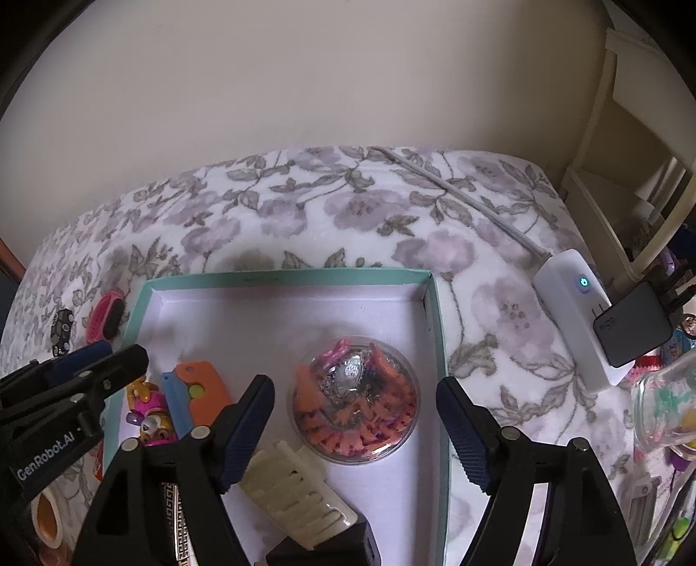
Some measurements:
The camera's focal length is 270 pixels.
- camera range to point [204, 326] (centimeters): 19
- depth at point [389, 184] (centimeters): 25
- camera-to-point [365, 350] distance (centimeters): 14
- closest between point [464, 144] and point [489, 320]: point [489, 320]
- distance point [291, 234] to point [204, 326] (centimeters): 11
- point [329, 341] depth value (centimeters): 18
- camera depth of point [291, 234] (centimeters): 23
